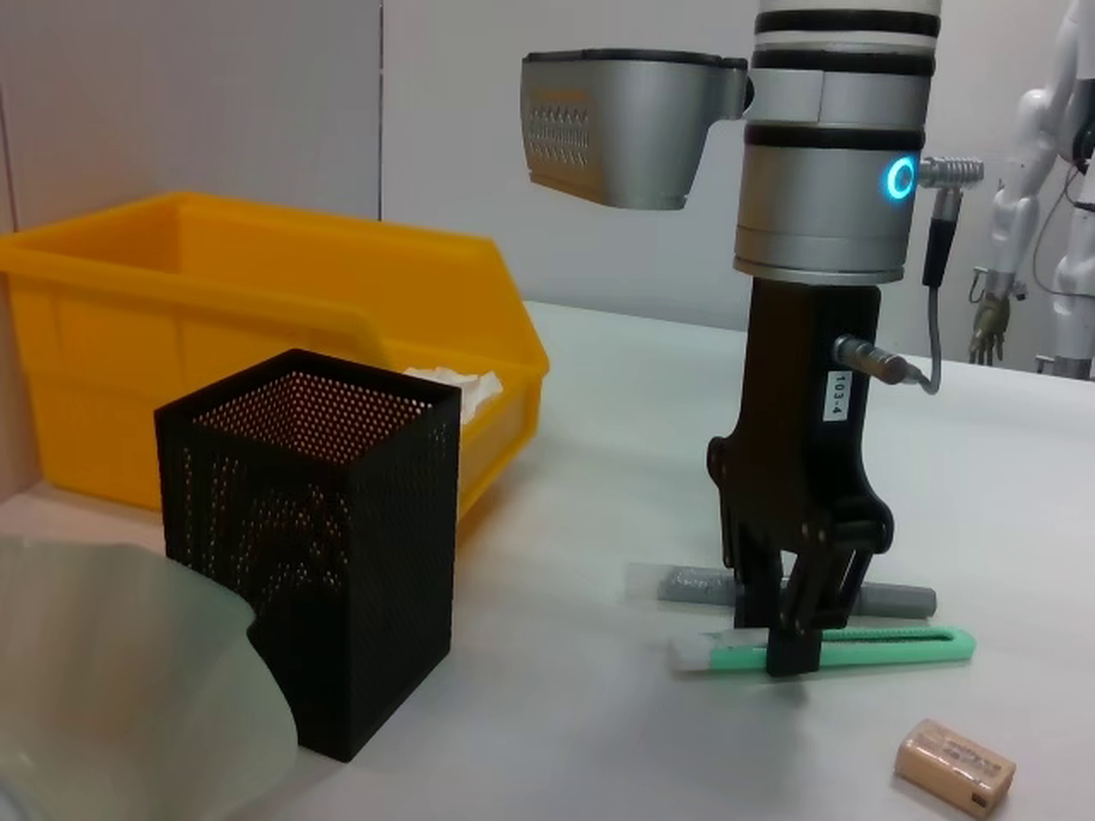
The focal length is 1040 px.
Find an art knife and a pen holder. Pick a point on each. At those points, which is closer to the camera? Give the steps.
Art knife: at (890, 643), depth ≈ 41.5 cm
Pen holder: at (317, 548), depth ≈ 31.5 cm
Compare the depths: 31.5 < 41.5
Closer: pen holder
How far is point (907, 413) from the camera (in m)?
0.667
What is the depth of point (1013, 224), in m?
2.152
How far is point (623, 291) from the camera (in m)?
0.838
